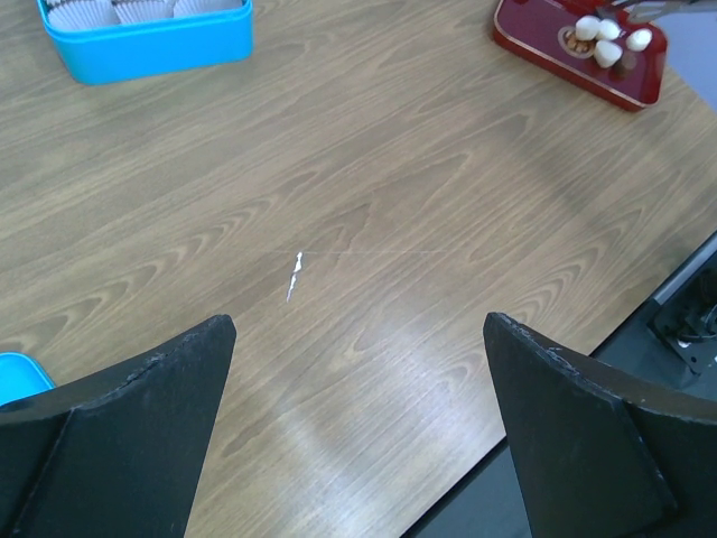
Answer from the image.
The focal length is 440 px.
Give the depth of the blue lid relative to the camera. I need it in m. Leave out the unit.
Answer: 0.329
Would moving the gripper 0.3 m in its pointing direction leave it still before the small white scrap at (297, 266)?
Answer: No.
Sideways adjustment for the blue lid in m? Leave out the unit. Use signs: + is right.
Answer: -0.255
